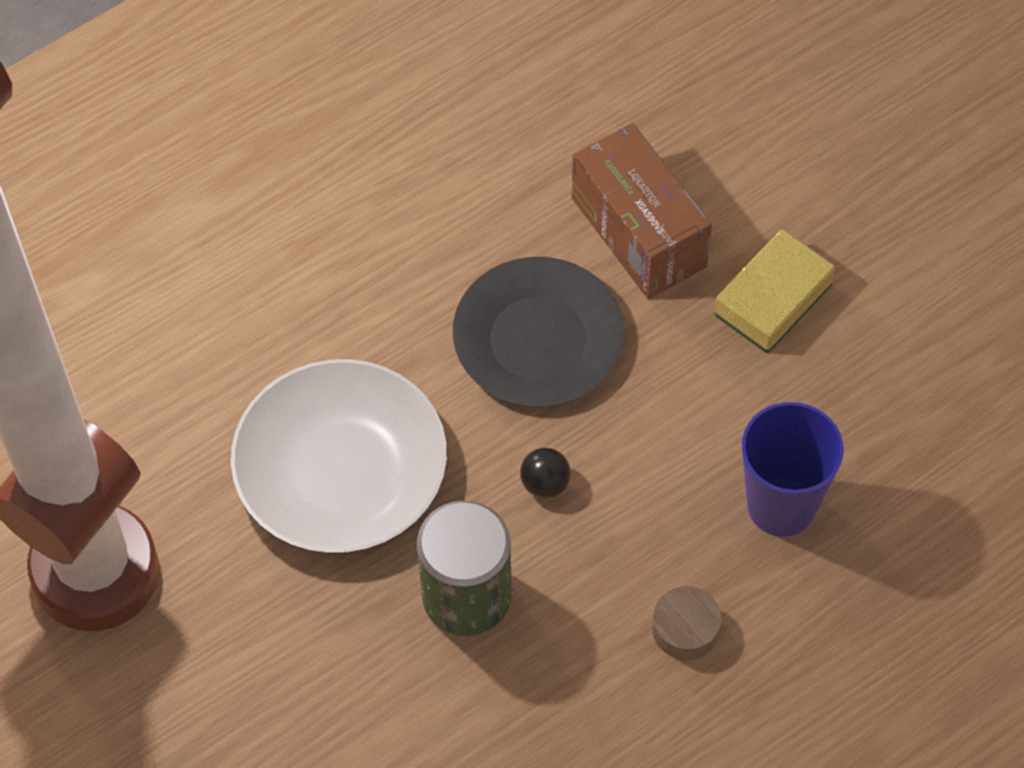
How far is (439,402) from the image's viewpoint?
2.258 meters

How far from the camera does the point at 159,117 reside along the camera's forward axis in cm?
239.8

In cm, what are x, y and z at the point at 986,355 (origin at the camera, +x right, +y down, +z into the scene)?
(41.0, -2.5, 227.5)

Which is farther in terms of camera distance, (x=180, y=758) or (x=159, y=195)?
(x=159, y=195)

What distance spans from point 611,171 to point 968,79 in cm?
36.9

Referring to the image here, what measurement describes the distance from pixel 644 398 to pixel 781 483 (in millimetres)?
141

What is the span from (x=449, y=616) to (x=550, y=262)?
0.355m

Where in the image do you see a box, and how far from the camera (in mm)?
(640, 210), 2261 mm

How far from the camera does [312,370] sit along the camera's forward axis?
88.13 inches

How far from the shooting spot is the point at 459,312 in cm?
227.9

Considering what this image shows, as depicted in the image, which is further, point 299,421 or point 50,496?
point 299,421

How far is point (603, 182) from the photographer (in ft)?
7.464

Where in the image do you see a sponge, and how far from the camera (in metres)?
[774, 291], 2.269 metres

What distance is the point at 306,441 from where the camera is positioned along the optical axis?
7.338 ft

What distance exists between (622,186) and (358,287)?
0.817ft

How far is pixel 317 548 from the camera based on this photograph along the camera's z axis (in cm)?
215.7

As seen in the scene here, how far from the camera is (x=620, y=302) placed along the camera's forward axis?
230.3 centimetres

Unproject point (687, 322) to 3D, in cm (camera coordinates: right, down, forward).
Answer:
(15.3, -5.4, 229.3)

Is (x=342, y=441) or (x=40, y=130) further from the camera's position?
(x=40, y=130)
